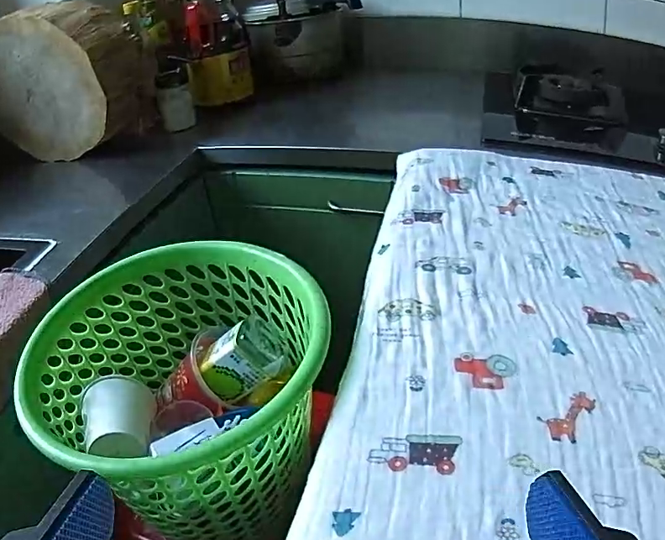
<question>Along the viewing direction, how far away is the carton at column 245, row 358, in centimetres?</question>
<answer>It's 45.8 centimetres away.</answer>
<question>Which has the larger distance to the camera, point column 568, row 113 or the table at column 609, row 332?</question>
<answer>point column 568, row 113</answer>
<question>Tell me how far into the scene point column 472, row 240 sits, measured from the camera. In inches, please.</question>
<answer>19.4 inches.</answer>
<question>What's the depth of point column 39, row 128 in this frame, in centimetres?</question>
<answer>Depth: 82.6 centimetres.</answer>
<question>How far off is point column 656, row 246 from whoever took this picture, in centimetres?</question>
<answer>Looks like 46.7 centimetres.</answer>
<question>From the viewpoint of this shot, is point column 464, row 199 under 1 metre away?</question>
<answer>Yes</answer>
